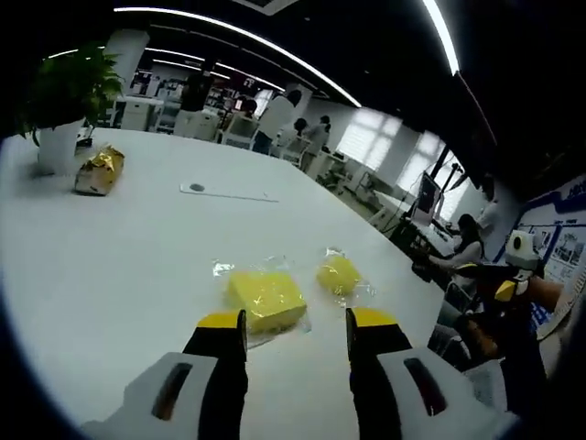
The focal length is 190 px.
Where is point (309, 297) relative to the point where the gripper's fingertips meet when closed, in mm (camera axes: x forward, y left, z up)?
(188, -23, -81)

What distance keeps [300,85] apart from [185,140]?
659.7cm

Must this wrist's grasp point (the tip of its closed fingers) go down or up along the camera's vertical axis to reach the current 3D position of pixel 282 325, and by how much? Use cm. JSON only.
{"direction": "down", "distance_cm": 9.2}

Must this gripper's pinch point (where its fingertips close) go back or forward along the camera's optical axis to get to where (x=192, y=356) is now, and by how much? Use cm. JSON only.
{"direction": "back", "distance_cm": 7.2}

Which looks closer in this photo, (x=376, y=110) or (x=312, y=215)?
(x=312, y=215)

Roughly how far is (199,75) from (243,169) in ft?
7.600

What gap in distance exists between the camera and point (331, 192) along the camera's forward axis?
4548 mm

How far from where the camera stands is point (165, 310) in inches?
6.94

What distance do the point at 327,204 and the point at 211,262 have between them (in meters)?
0.598

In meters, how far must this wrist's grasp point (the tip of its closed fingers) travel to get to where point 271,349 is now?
0.138

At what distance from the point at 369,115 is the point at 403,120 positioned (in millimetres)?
1092

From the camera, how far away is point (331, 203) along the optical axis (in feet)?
2.757

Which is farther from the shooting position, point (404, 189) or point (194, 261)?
point (404, 189)

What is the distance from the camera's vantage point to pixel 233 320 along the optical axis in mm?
86

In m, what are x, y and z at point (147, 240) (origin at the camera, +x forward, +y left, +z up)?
(0.245, 0.242, -0.033)

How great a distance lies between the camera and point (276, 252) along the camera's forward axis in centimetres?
38.3

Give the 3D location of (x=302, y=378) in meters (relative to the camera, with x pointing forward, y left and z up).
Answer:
(0.179, -0.007, -0.192)

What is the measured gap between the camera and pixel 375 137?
478.2 cm

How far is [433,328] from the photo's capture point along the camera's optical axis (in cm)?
34.7

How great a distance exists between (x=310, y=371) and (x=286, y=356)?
39 mm

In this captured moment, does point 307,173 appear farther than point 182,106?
Yes

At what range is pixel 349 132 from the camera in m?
5.347

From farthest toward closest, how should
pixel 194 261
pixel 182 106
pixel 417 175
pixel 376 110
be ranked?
1. pixel 376 110
2. pixel 417 175
3. pixel 182 106
4. pixel 194 261

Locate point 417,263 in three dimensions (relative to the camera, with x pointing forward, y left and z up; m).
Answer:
(0.625, -0.463, -0.165)

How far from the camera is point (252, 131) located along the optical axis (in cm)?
260.6

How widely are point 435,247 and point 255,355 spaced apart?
786 millimetres

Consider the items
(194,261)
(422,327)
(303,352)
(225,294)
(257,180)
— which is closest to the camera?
(303,352)
